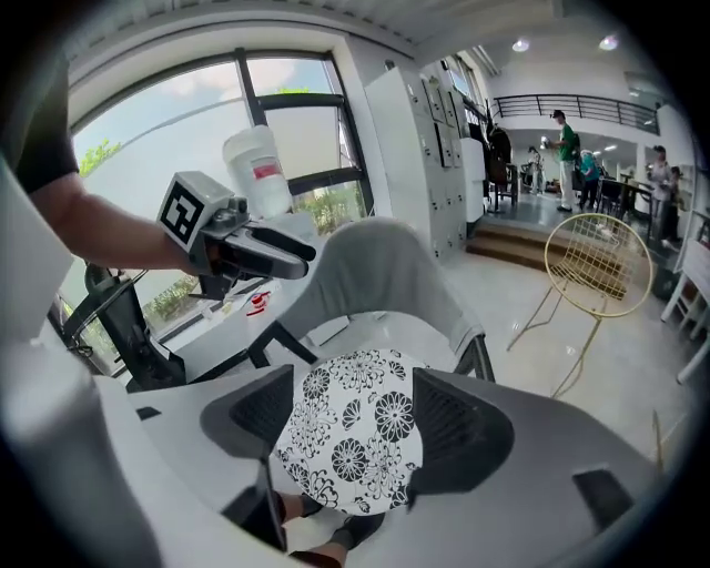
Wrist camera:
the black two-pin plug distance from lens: no black two-pin plug in this image
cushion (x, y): (355,427)
